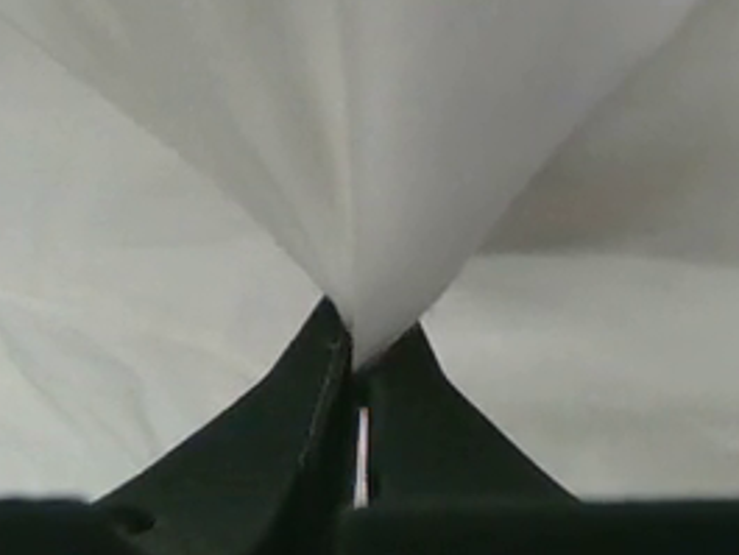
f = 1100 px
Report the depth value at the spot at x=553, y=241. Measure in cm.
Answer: 16.8 cm.
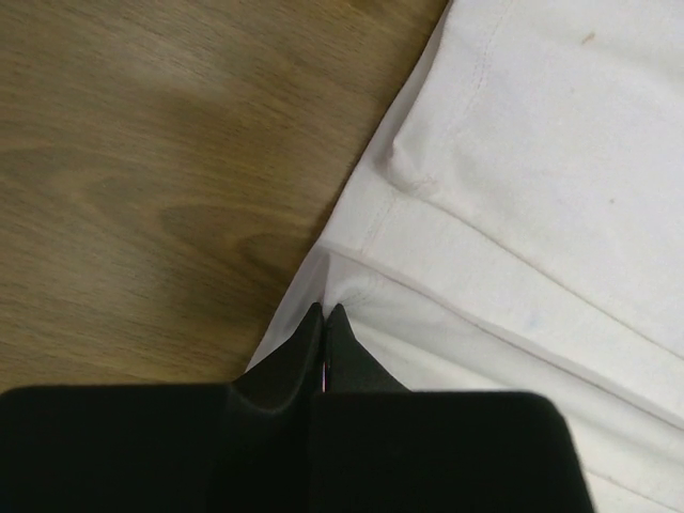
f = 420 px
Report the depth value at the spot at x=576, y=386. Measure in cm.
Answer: 19.4 cm.
